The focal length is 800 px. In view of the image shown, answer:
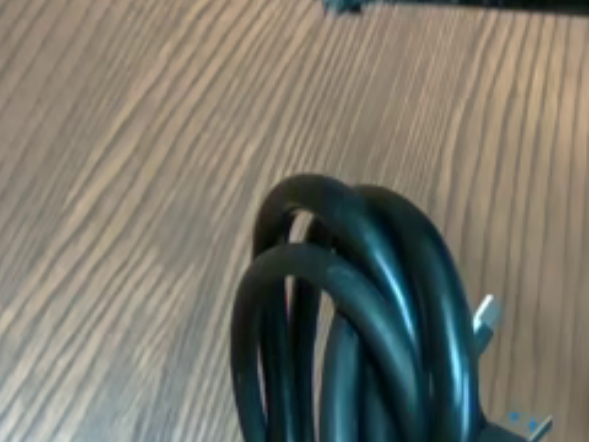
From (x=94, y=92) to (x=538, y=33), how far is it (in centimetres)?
26.6

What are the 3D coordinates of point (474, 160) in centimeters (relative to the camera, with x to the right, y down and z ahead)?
(9.9, -3.3, 43.3)

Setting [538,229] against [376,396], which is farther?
[538,229]

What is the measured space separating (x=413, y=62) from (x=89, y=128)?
0.184 meters

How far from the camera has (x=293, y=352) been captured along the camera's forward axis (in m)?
0.115

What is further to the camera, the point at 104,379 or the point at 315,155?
the point at 315,155

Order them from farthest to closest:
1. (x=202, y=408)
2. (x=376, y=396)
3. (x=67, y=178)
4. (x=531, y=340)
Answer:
1. (x=67, y=178)
2. (x=531, y=340)
3. (x=202, y=408)
4. (x=376, y=396)

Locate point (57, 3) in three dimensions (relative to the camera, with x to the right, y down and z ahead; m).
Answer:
(-0.126, -0.117, 0.471)

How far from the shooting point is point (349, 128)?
0.438 metres

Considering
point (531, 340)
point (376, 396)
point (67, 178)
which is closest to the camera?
point (376, 396)

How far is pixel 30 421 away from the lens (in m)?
0.332

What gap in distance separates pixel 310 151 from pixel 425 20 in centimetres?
13.0

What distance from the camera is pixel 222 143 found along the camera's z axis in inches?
16.68

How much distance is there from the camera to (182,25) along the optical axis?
47.0cm

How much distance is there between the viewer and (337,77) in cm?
45.9

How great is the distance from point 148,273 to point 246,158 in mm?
83

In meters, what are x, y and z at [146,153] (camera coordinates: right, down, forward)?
(-0.072, -0.032, 0.416)

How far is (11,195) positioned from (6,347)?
0.079m

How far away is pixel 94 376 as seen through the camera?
0.346 m

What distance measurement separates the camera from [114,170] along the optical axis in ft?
1.340

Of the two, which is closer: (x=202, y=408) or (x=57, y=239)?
(x=202, y=408)

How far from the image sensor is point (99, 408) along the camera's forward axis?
33.7 cm
